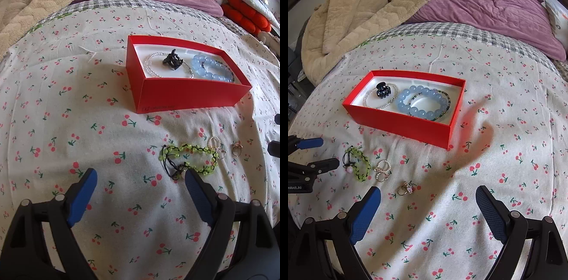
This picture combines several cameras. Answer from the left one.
- Estimate, in the real 3D scene, the distance from point (54, 83) to the red box @ (189, 94). (Unit: centimeters)
- That's roughly 18.5 cm.
- Estimate, in the real 3D scene, the distance from point (227, 67) to point (31, 102). (Unit: centimeters)
- That's roughly 31.6 cm.
- Estimate, in the real 3D scene, the distance from point (90, 77) to point (39, 154). (Unit: centimeters)
- That's roughly 11.9 cm.
- Estimate, in the real 3D scene, the distance from point (229, 119) to point (49, 231). (Unit: centimeters)
- That's roughly 29.2 cm.
- Is the red box @ (189, 94) at less than 6 cm from the camera? Yes or no?
- no
- Looking at this photo, would you say point (31, 102) is nearer to the camera than point (229, 119)? Yes or no?
- yes
